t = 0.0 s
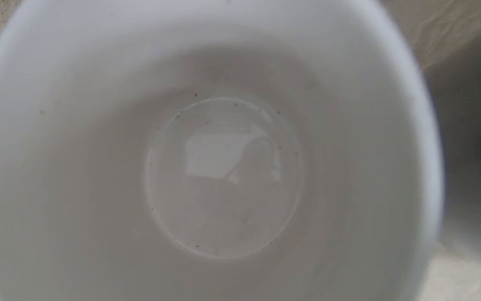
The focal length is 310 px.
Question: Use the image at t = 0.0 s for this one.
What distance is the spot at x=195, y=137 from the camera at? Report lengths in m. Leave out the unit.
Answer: 0.130

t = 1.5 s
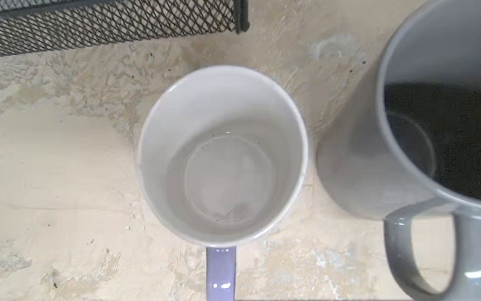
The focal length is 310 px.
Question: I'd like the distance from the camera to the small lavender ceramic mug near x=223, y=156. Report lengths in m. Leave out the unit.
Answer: 0.246

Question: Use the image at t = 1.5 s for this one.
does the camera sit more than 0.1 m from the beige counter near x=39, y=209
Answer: yep

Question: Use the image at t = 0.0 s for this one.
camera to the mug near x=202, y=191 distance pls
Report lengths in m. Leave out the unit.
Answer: 0.129

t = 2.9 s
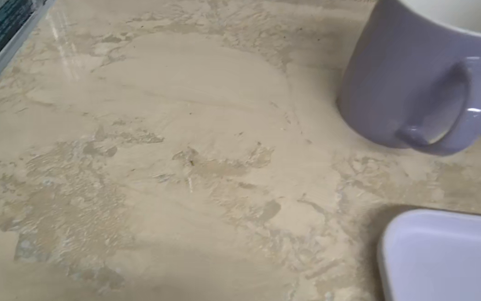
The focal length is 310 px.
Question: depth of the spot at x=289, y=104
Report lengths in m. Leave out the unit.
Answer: 0.277

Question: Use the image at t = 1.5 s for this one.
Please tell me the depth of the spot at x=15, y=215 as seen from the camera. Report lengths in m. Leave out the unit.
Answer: 0.239

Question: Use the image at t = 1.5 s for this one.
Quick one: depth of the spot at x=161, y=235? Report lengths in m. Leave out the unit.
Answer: 0.233

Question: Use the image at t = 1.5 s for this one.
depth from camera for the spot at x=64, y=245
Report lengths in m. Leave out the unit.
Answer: 0.232

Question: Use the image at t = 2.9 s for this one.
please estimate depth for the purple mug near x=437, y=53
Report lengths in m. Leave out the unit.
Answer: 0.206

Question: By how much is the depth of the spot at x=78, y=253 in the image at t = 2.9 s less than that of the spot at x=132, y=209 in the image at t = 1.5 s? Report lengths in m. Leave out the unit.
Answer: 0.074

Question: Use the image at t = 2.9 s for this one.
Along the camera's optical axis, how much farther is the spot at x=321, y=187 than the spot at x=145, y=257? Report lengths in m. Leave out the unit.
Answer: 0.055

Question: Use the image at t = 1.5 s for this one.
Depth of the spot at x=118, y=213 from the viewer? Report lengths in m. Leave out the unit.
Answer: 0.237

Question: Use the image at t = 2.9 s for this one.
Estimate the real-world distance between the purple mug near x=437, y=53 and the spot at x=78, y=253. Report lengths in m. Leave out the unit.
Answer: 0.232

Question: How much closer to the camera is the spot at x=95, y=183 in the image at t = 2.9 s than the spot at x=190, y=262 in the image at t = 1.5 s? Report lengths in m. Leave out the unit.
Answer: 0.031

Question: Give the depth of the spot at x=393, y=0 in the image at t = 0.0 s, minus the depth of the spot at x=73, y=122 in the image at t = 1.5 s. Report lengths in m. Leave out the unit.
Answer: -0.117

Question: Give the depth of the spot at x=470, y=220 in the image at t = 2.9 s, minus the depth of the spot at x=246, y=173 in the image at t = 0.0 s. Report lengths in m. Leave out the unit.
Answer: 0.088

